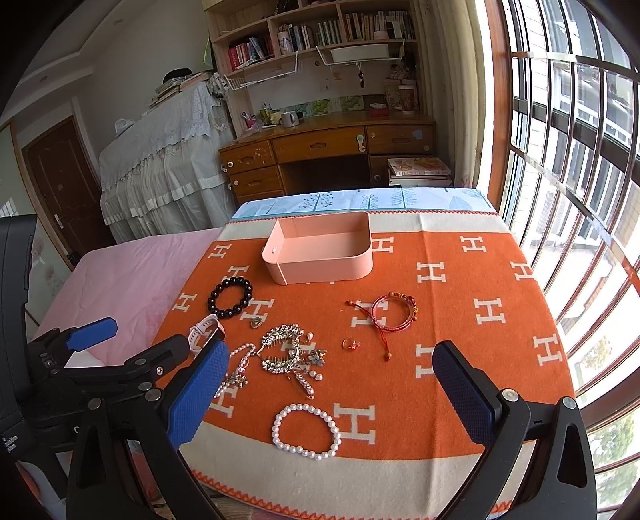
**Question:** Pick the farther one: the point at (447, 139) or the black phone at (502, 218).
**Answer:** Black phone not found.

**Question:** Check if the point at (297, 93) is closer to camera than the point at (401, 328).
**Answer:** No.

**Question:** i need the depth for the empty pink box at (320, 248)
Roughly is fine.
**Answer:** 45cm.

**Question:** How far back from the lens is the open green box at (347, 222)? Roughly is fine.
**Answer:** No open green box visible.

